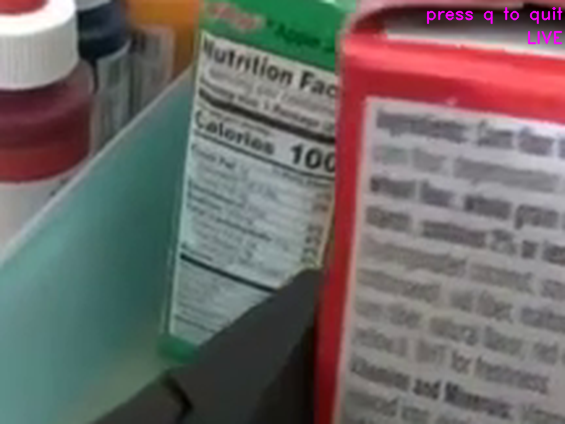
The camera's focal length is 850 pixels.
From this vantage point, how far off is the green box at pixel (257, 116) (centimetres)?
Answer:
The photo places the green box at pixel (257, 116) at a depth of 18.1 cm.
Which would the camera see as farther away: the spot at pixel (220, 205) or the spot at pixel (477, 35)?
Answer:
Of the spot at pixel (220, 205) and the spot at pixel (477, 35), the camera is farther from the spot at pixel (220, 205).
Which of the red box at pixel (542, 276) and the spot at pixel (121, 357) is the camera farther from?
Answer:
Of the red box at pixel (542, 276) and the spot at pixel (121, 357), the one sitting further away is the spot at pixel (121, 357).
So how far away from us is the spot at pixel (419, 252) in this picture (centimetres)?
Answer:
The spot at pixel (419, 252) is at a depth of 7.6 cm.
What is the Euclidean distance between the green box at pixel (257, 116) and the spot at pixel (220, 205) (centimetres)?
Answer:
In the real scene, the green box at pixel (257, 116) and the spot at pixel (220, 205) are separated by 2.8 cm, point to point.
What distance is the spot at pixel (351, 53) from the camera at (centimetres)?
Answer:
The range from the camera to the spot at pixel (351, 53) is 7.2 cm.
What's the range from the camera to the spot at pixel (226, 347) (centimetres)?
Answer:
Relative to the camera, the spot at pixel (226, 347) sits at a depth of 8.3 cm.
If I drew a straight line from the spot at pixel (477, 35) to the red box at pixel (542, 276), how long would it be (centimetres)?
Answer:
The distance separating the spot at pixel (477, 35) and the red box at pixel (542, 276) is roughly 2.2 cm.
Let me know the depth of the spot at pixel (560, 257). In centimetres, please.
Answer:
In camera coordinates, the spot at pixel (560, 257) has a depth of 7.2 cm.
